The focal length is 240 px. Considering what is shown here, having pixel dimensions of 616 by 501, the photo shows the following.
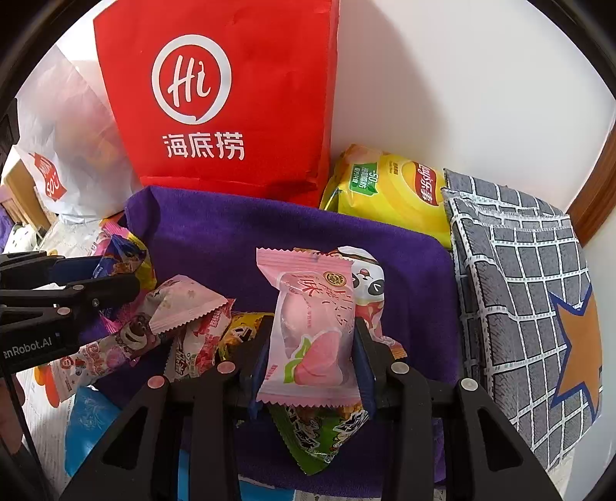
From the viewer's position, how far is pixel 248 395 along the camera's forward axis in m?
0.067

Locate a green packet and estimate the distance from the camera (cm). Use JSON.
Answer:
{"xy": [320, 436], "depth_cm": 10.0}

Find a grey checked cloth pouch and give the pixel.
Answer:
(520, 289)

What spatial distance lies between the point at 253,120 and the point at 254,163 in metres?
0.041

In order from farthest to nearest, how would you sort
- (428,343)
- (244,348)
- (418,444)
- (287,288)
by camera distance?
(428,343) > (287,288) > (244,348) > (418,444)

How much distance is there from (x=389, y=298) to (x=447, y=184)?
15.0cm

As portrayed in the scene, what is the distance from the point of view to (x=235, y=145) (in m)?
0.175

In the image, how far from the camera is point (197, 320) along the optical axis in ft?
0.439

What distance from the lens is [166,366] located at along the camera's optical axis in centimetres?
14.1

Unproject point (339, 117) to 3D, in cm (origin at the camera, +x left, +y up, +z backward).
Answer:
(-3.2, 17.2, -24.5)

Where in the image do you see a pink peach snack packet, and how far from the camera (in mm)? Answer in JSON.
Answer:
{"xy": [312, 339], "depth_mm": 100}

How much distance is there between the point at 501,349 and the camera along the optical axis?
117 millimetres

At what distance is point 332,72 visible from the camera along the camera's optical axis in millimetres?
137

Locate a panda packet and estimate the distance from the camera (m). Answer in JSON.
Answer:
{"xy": [366, 285], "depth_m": 0.141}

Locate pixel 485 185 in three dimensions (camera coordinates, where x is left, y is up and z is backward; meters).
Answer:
(-0.205, 0.090, -0.216)

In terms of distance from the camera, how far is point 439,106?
0.204 metres

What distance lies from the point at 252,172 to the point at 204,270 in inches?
3.89

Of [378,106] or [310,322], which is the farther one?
[378,106]

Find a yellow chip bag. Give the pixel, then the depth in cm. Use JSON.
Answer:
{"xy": [389, 193], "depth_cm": 21.9}

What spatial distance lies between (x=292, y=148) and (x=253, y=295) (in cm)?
12.3

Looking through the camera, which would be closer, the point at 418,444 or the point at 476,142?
the point at 418,444

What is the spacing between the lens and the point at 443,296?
0.537ft
